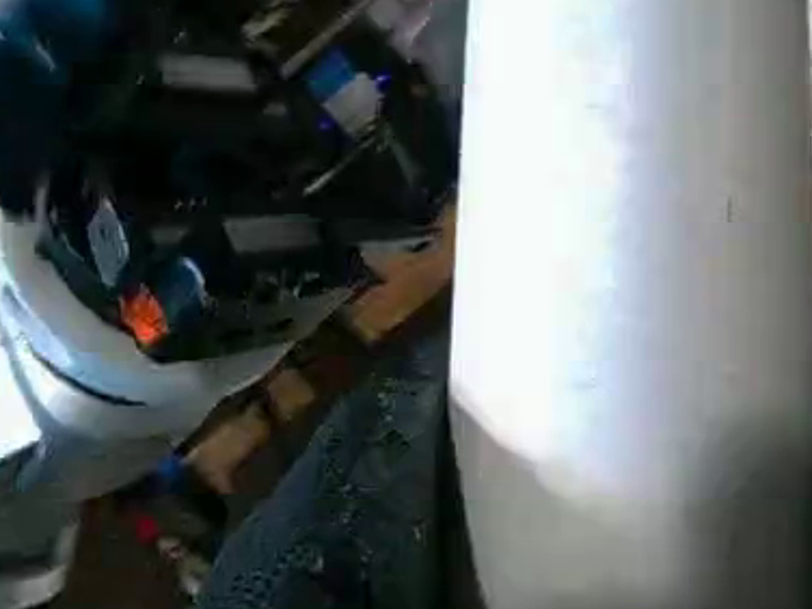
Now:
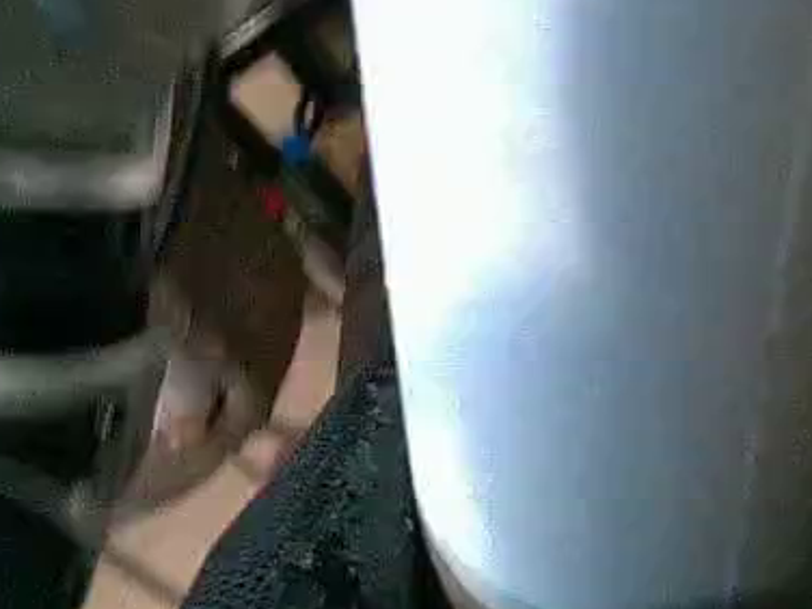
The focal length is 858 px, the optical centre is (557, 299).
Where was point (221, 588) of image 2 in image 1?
on the gripper
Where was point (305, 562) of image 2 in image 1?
on the gripper
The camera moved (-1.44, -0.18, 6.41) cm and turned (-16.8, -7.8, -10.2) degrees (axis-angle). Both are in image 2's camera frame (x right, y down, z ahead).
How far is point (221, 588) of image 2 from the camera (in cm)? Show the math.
Match in image 1: it moves with the camera, so can't triangulate
Depth by eye ≈ 6.2 cm
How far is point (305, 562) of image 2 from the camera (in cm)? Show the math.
Match in image 1: it moves with the camera, so can't triangulate
Depth by eye ≈ 6.2 cm
